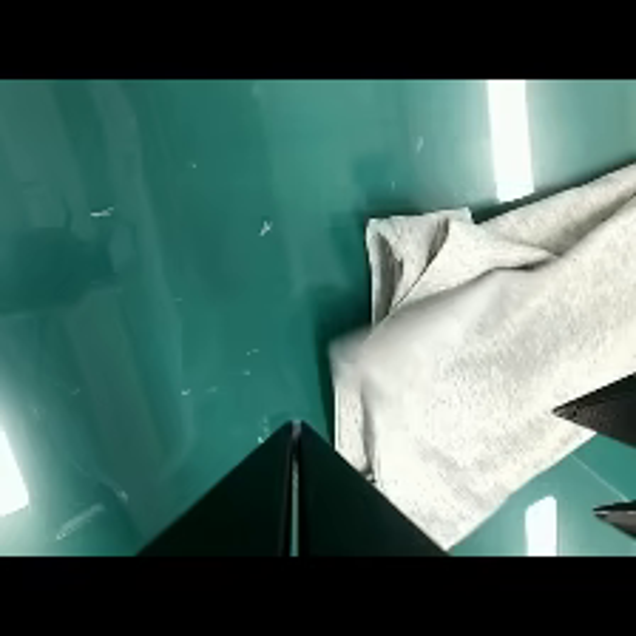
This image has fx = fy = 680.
Next, the distance between the surface at (563,279) and the surface at (413,160). Give it in centimeters. Digits only.
12.4
Is the surface at (29,242) less than 63 cm from the camera? (Y/N)
Y
what's the real distance the surface at (310,296) to the surface at (381,228)
Give it in centimeters. Digits only.
5.1
Range to the surface at (310,296), in centimeters? Digits only.
35.1
If I'm looking through this camera, how far away is the surface at (52,458), in centimeters? Digits only.
31.8
Between the surface at (413,441) and the surface at (29,242), how far is it, in centimeters? Digits only.
23.3
